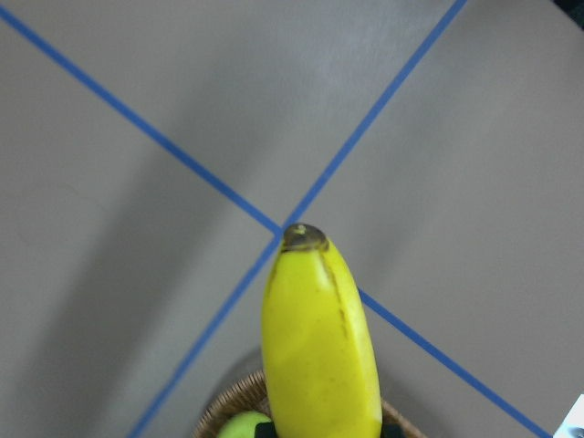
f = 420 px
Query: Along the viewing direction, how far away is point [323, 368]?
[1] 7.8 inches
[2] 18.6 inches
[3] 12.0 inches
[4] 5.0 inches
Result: 4
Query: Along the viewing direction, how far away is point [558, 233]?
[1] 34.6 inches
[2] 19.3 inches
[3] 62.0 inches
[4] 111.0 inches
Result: 2
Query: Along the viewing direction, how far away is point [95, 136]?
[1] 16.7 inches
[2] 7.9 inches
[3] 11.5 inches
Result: 1
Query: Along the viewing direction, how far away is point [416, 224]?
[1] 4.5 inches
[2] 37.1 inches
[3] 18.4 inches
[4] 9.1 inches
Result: 3
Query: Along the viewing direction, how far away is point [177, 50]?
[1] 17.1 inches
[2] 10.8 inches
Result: 1
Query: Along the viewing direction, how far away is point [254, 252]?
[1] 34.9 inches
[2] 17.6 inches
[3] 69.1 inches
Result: 2
